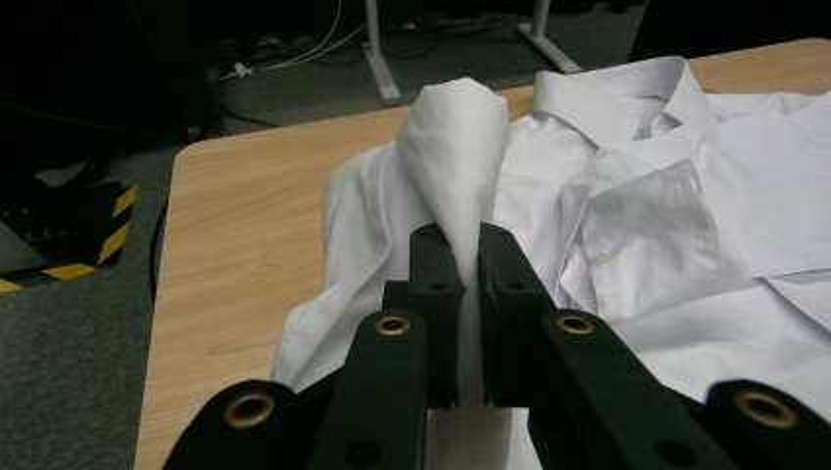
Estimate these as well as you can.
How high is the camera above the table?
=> It's 25.3 centimetres up.
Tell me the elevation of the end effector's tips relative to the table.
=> The tips are 16.3 centimetres up.
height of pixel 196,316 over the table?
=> Its height is 0.0 centimetres.
